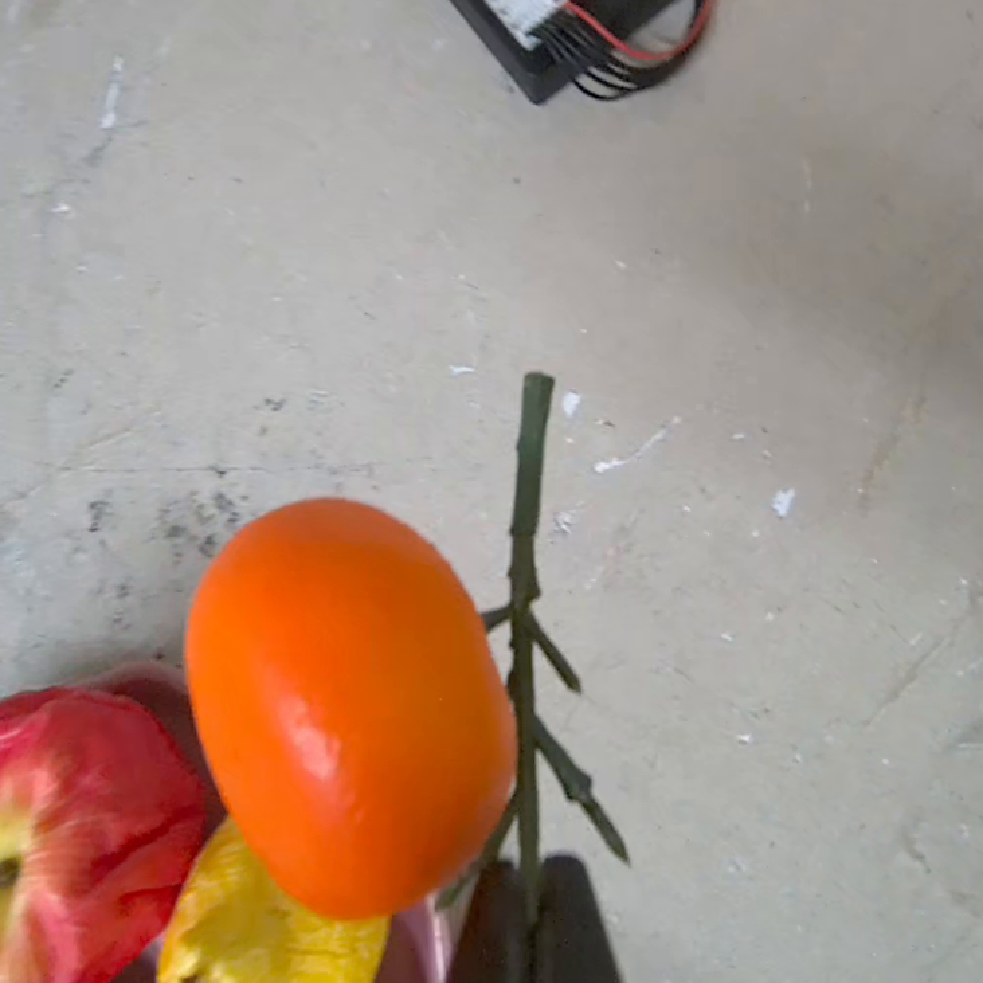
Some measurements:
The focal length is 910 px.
**Claim one: the lemon at (266, 971) sits left of the apple at (32, 849). Claim two: the lemon at (266, 971) sits right of the apple at (32, 849). Which claim is true, the first claim or the second claim?
A) the second claim
B) the first claim**
A

**After swapping the positions of the lemon at (266, 971) and the apple at (32, 849) in an editor, which side of the lemon at (266, 971) is the apple at (32, 849) on, left or right?
A) left
B) right**
B

**If a photographer sorted just the apple at (32, 849) and the orange at (347, 686) into near and far layers, would the orange at (347, 686) go in the foreground or the background?
A) the background
B) the foreground**
B

**Turn the image a quarter turn counterclockwise. Which of the lemon at (266, 971) or the orange at (347, 686) would then be further right?
A) the orange
B) the lemon**
B

